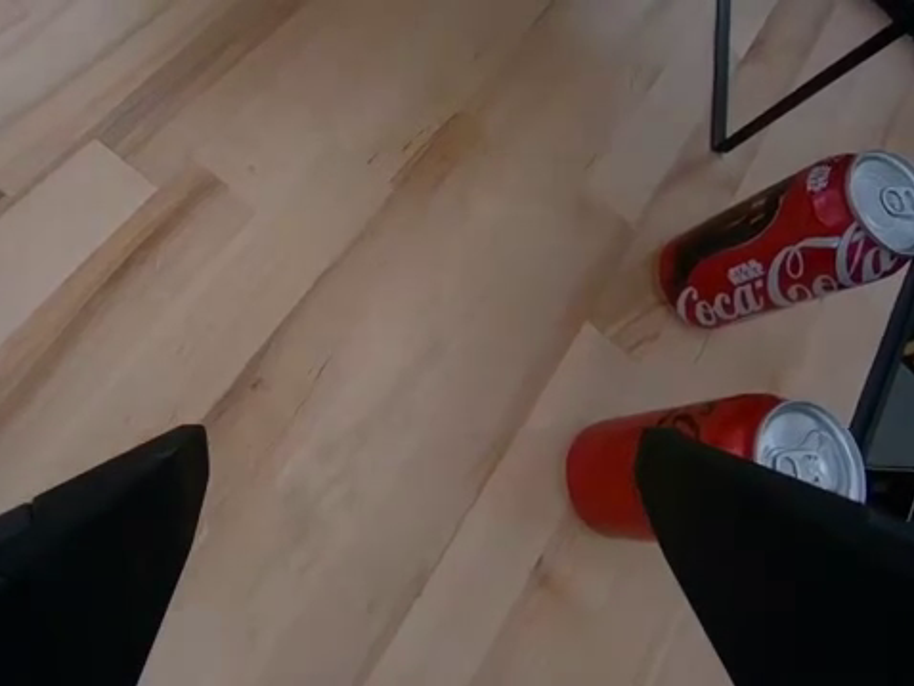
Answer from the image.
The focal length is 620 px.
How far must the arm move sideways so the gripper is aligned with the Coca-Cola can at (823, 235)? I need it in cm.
20.3 right

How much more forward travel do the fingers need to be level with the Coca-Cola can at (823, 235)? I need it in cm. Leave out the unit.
19.5

